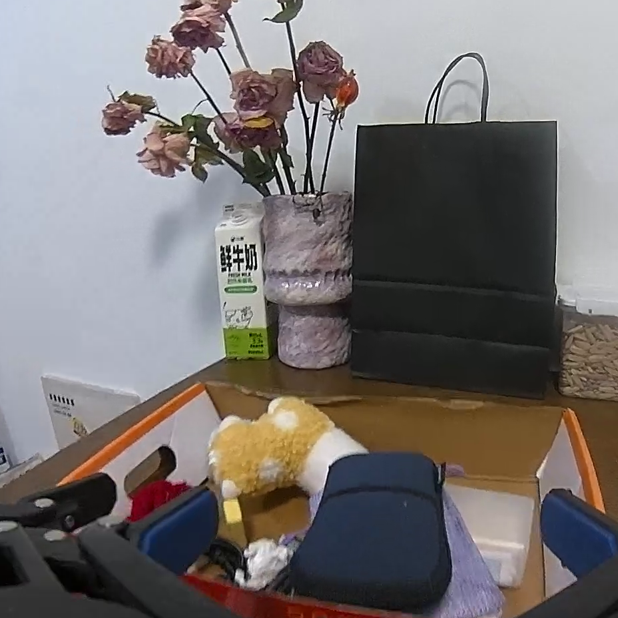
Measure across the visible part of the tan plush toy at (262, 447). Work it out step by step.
Physical span ≈ 11.2 cm
Opposite edges: (209, 450), (357, 442)
Apparent span = √((357 - 209)² + (450 - 442)²) = 148 px
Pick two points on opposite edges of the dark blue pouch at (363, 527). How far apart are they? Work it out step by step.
Physical span ≈ 6.7 cm
Opposite edges: (312, 522), (446, 536)
Apparent span = √((446 - 312)² + (536 - 522)²) = 135 px
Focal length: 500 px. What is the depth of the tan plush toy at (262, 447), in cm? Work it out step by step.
Distance = focal length · physical span / apparent span = 500 · 11.2 / 148 = 37.8 cm
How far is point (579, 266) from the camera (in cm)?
62.9
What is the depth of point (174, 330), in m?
0.92
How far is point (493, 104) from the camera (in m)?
0.59
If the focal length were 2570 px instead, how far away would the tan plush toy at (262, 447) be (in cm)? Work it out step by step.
Distance = focal length · physical span / apparent span = 2570 · 11.2 / 148 = 194.5 cm
